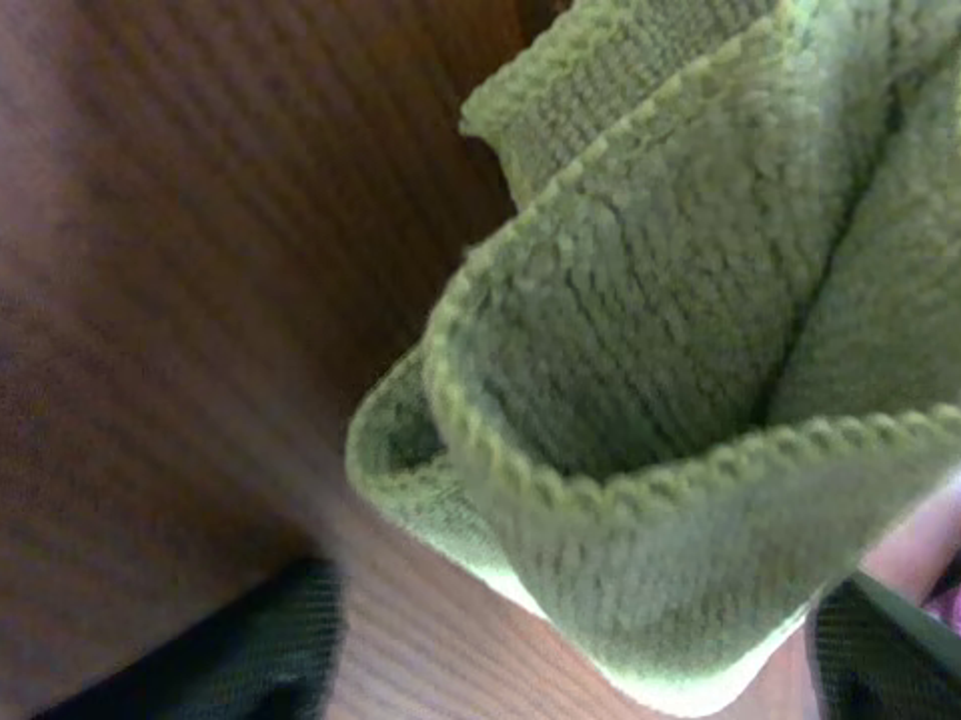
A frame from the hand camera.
sideways offset the cloth @ [747, 331] vs gripper
Answer in cm.
Answer:
The horizontal offset in the image from the tool tip to the cloth @ [747, 331] is 2.3 centimetres right.
